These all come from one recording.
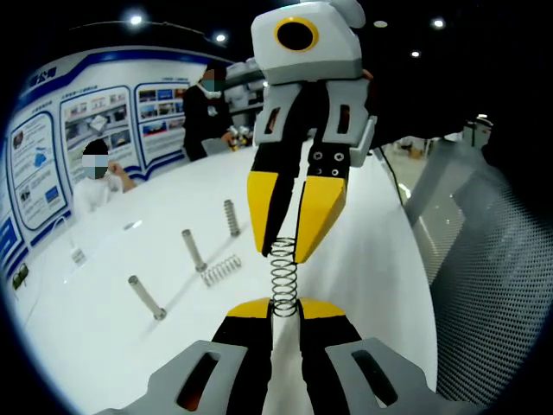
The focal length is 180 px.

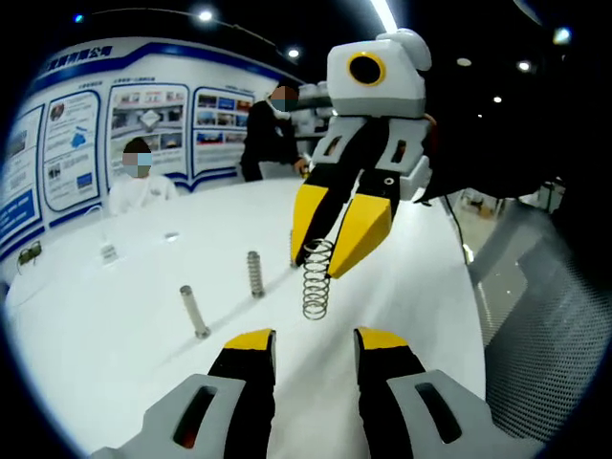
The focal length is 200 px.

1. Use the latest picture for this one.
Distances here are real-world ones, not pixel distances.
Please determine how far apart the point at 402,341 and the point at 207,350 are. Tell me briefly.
Just about 16.7cm.
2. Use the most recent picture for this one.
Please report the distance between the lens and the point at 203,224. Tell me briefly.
Maybe 47.9cm.
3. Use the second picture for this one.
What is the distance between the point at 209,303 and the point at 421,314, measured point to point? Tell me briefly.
Just about 25.3cm.
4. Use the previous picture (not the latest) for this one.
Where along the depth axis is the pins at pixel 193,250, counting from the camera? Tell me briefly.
Maybe 19.9cm.
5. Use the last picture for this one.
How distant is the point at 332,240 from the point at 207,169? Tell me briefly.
Roughly 225.5cm.
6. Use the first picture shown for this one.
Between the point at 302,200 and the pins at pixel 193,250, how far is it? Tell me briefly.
Just about 16.7cm.
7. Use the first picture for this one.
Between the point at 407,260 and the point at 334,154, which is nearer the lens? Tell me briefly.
the point at 334,154
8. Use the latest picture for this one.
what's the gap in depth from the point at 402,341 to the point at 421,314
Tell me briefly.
About 12.1cm further away.
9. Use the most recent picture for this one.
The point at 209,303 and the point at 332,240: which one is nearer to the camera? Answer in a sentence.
The point at 209,303 is nearer the lens.
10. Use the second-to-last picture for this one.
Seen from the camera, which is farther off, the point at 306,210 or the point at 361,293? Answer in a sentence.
It's the point at 361,293.
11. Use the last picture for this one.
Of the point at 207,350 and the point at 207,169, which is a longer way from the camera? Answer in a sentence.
It's the point at 207,169.
